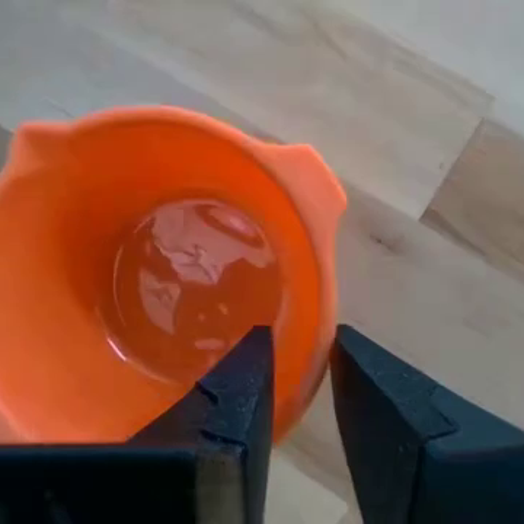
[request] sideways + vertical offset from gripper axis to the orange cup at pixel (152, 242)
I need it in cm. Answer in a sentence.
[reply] The horizontal and vertical correction to target the orange cup at pixel (152, 242) is 5 cm to the left and 1 cm up.
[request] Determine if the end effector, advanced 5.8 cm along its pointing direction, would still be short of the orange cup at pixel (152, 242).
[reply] No
